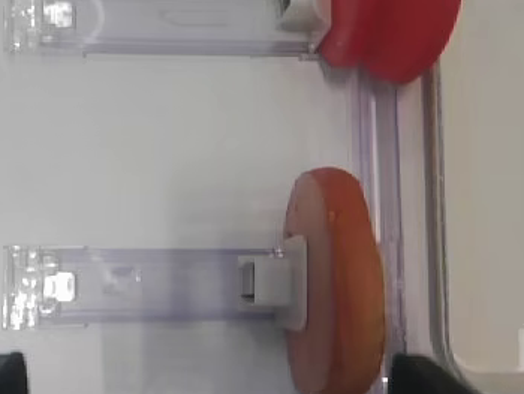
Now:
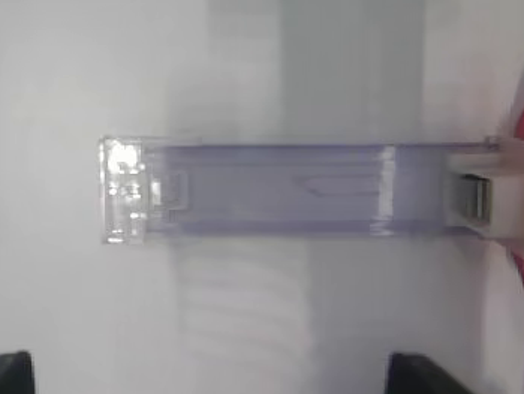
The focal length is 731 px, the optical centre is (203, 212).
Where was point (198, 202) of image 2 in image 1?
[81, 26]
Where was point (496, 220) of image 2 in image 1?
out of view
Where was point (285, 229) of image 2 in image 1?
[151, 50]
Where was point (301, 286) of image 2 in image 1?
[165, 97]
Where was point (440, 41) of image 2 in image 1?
out of view
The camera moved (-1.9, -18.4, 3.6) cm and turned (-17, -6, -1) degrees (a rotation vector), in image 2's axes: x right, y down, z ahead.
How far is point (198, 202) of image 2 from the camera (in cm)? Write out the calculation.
Match in image 1: (81, 26)
Lens distortion: small
Without the rotation = (81, 26) rotated by (17, 6, 1) degrees = (154, -230)
Disparity in y = -230 − 202 = -432 px
Pixels from centre = -230 − 212 = -442 px
Depth = (focal length × move down − pixels from centre × move ahead) / disparity = (731 × (-18.4) − (-442) × 3.6) / (-432) = (-13450.4 − (-1591.2)) / (-432) = -11859.2 / (-432) = 27.5 cm
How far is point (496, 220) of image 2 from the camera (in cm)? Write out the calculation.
Match in image 1: out of view, so can't triangulate
Depth by eye ≈ 23.4 cm
